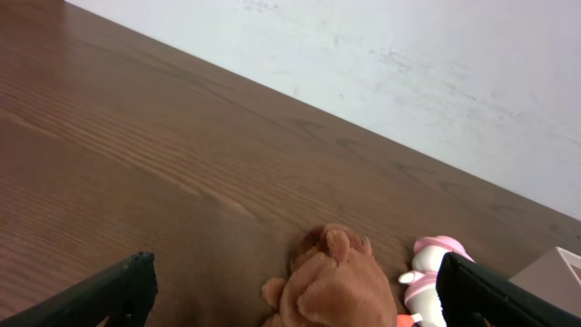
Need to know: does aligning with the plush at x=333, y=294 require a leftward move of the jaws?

No

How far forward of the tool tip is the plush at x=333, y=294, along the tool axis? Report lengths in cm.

5.6

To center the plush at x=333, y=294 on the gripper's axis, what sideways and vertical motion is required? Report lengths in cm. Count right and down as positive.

(2.6, 8.0)

